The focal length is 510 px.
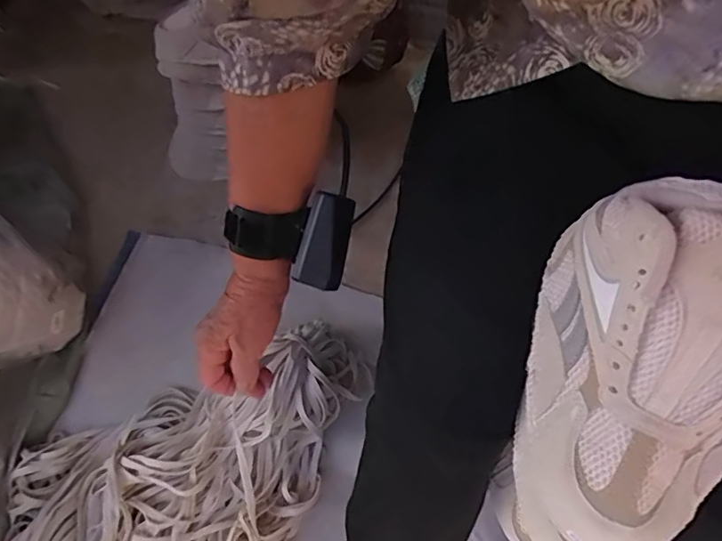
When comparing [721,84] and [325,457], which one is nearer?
[721,84]

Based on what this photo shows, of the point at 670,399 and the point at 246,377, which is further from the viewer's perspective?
the point at 246,377

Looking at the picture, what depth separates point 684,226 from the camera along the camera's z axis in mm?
255

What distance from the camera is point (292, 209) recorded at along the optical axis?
0.386 m

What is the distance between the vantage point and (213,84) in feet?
2.012

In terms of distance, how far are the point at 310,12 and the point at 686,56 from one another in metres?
0.188

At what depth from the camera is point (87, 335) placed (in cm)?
69.3

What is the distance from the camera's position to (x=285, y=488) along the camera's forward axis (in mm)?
598

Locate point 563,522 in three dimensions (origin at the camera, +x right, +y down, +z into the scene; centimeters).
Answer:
(11.4, 14.2, 28.7)

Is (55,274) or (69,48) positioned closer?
(55,274)

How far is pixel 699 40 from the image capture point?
0.223m

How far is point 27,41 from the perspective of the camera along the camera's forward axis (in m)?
0.942

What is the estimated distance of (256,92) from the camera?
0.329 meters

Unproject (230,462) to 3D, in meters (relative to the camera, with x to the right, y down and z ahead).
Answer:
(-0.152, 0.223, 0.596)

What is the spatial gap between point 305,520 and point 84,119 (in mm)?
779

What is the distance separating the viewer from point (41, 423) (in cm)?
65.7

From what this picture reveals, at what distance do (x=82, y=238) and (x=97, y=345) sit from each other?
0.528ft

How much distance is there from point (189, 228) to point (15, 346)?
0.891 feet

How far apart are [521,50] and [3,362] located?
69.2 cm

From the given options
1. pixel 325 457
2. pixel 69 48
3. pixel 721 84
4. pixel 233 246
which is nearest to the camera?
pixel 721 84

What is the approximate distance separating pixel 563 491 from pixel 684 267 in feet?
0.448

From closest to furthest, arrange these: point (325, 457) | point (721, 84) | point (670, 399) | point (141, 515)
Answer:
point (721, 84) < point (670, 399) < point (141, 515) < point (325, 457)

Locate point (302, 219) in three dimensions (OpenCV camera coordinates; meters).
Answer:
(-0.045, -0.039, 0.392)
